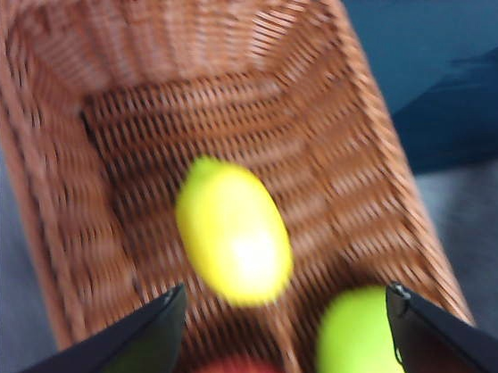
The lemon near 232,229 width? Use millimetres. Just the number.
52
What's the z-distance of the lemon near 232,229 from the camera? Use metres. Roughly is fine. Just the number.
0.20
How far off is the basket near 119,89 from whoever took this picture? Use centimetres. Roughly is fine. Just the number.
25
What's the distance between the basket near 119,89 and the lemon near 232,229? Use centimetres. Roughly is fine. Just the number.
12
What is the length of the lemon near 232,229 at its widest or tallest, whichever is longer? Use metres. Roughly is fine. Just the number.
0.08
